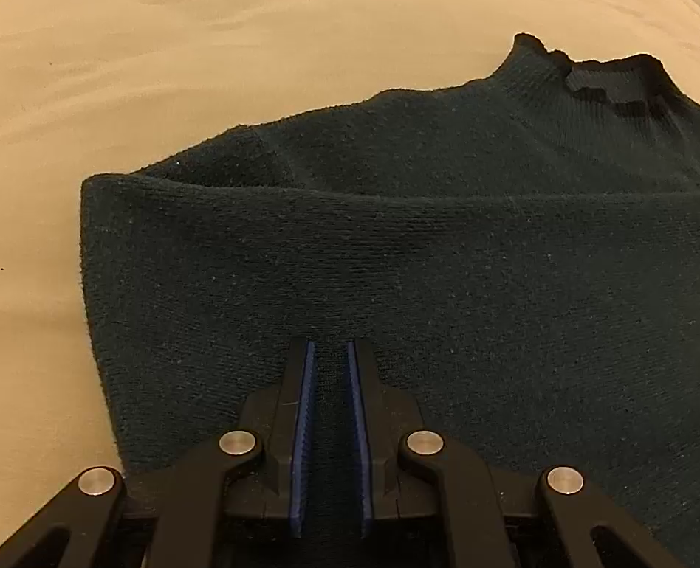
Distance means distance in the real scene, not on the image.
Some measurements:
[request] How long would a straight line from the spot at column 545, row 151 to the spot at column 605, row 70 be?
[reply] 11.1 centimetres
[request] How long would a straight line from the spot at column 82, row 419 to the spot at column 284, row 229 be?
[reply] 7.9 centimetres
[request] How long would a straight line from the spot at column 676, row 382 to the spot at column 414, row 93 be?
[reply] 15.7 centimetres
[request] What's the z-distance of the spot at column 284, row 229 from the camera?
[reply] 13.1 centimetres
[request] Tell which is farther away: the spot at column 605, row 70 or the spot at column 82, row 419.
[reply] the spot at column 605, row 70
